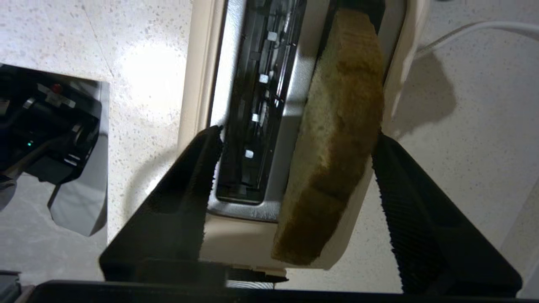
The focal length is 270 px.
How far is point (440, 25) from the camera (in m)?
0.309
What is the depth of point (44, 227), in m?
1.117
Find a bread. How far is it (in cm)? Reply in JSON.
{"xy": [341, 120], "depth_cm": 8.9}
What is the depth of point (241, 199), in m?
0.169
